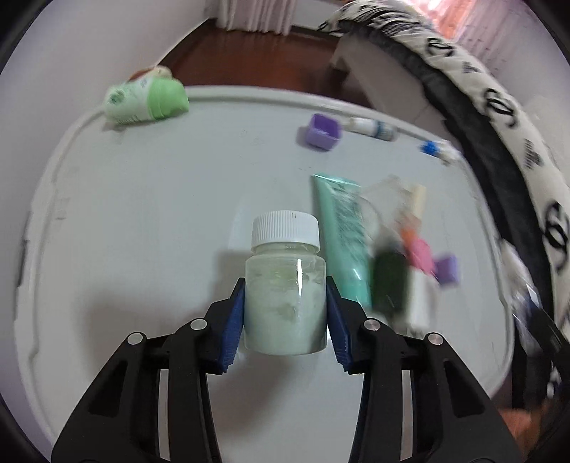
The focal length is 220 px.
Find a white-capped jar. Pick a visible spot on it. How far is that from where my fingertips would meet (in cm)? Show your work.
Where the fingertips would meet: pixel (288, 288), depth: about 13.1 cm
White-capped jar: pixel (285, 284), depth: about 9.5 cm
Forward = object depth - fingertip depth = 9.5 - 13.1 = -3.6 cm
Right of the fingertips: about -0.1 cm
Down from the fingertips: about -1.1 cm
Total distance = sqrt(forward^2 + right^2 + down^2) = sqrt((-3.6)^2 + (-0.1)^2 + (-1.1)^2) = 3.8 cm
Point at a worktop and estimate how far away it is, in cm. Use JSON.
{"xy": [143, 214], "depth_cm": 14.5}
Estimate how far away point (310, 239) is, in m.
0.104
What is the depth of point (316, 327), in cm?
9.2
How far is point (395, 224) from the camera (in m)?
0.199
